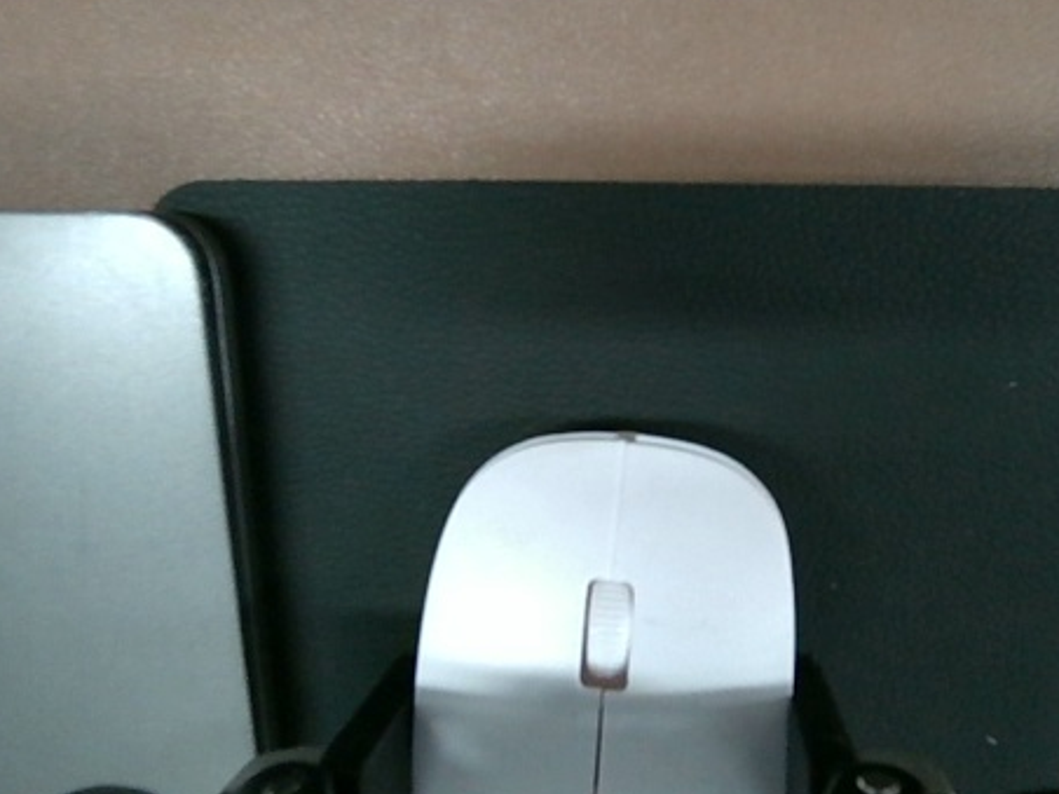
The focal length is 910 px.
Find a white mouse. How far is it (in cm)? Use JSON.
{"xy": [603, 675], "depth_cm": 13.4}
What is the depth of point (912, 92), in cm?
14.5
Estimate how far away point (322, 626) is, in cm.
16.3
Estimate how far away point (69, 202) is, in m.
0.148
